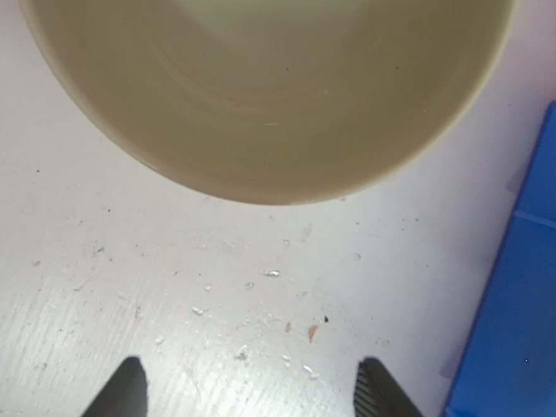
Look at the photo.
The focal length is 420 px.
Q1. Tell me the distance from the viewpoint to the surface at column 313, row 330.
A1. About 21.6 centimeters

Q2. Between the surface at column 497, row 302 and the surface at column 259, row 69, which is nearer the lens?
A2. The surface at column 259, row 69

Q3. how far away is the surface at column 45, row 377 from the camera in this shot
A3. About 19.3 centimeters

